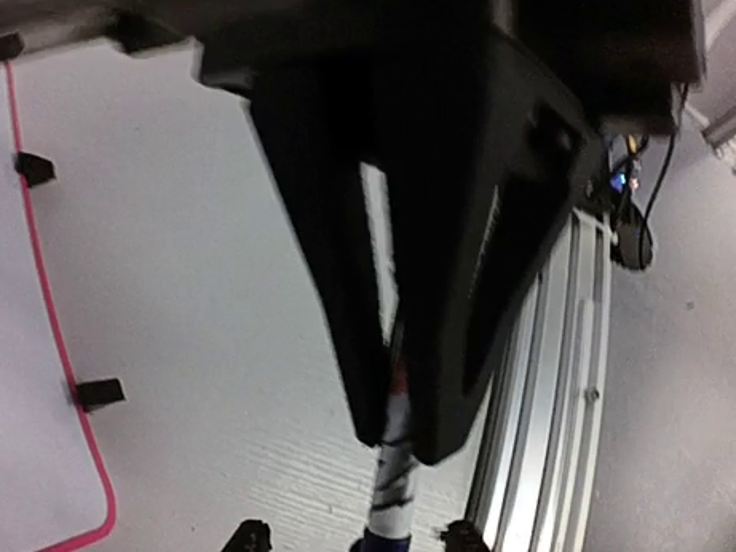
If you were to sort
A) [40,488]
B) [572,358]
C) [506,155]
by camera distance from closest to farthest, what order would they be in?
[506,155] < [40,488] < [572,358]

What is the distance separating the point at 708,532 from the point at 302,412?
1.293ft

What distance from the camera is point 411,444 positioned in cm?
10.4

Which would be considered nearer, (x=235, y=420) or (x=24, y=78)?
(x=235, y=420)

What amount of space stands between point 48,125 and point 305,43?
1.131 ft

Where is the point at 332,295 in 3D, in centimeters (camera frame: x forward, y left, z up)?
(9.7, 0.6, -0.4)

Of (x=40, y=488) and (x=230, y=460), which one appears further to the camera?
(x=230, y=460)

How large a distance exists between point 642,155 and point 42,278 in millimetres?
600

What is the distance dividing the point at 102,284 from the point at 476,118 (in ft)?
0.997

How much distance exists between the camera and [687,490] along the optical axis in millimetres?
408

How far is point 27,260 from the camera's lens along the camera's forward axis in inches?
10.58

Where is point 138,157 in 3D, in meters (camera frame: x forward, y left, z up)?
(0.356, 0.163, 0.084)

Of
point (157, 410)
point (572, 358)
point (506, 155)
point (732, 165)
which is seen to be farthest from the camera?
point (732, 165)

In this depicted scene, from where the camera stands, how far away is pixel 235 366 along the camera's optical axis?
0.327 meters

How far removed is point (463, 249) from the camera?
0.081 meters

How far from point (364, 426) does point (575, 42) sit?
0.086 m

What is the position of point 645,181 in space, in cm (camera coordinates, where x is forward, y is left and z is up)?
(55.0, -31.2, 10.5)

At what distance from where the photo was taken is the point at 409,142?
0.257 feet

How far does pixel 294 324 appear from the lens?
35.2 cm

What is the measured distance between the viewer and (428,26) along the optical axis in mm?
73

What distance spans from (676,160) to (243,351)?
57.2 centimetres

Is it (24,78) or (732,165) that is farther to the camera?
(732,165)

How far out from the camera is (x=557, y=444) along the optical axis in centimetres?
37.7
